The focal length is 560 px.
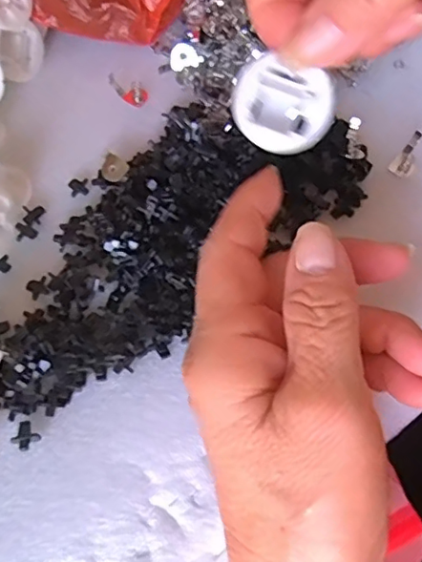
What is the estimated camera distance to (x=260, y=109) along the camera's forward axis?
204 mm

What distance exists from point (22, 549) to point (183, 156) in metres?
0.170

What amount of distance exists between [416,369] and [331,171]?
4.15 inches

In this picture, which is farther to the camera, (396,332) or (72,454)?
(72,454)

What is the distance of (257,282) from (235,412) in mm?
47

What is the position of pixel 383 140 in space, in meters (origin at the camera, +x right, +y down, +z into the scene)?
(0.084, -0.068, 0.273)

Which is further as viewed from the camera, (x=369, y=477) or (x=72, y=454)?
(x=72, y=454)

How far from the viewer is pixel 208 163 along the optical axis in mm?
253

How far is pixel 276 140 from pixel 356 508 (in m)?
0.118

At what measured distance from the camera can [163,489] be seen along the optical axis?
8.40 inches

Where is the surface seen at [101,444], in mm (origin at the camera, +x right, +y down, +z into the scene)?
(-42, 62, 217)

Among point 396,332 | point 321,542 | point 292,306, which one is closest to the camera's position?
point 321,542

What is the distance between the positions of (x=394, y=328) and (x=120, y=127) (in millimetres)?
169

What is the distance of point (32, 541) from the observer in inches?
8.05

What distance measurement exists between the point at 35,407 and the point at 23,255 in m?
0.068

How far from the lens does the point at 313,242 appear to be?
17.8 cm

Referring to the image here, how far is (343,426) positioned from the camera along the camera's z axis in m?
0.152

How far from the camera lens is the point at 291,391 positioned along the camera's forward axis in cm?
15.9

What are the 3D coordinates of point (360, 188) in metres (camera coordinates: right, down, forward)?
(0.069, -0.043, 0.260)

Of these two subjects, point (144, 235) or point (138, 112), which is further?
point (138, 112)

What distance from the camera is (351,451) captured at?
0.494 ft

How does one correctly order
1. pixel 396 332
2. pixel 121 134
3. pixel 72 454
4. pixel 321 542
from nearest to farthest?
pixel 321 542 → pixel 396 332 → pixel 72 454 → pixel 121 134

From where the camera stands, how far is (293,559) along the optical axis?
0.504ft
